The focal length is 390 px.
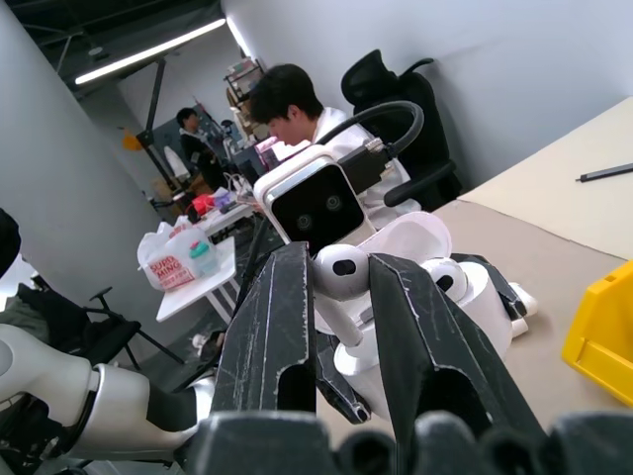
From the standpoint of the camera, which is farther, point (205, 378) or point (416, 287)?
point (205, 378)

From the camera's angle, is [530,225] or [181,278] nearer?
[530,225]

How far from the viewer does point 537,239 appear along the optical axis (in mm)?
490

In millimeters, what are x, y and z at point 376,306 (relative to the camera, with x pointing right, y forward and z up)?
(16, 96, -17)

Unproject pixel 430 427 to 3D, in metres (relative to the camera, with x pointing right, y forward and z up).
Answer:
(0.015, 0.050, -0.024)

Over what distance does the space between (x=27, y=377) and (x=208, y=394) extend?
0.426 feet

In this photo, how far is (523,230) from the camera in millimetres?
525

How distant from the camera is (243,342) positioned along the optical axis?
0.064 metres

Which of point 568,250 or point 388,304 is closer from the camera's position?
point 388,304

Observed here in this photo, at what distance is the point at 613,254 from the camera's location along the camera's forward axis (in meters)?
0.404

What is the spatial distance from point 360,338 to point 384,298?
7.3 centimetres

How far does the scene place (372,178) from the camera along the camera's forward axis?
0.664 feet

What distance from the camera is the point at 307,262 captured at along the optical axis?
0.085 meters

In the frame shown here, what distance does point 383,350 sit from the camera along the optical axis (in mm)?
87

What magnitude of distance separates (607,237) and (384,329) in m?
0.469

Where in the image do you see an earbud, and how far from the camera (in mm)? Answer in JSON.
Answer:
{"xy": [340, 272], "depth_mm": 100}

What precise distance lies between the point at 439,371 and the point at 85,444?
29.5 centimetres

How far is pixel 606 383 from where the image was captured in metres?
0.254
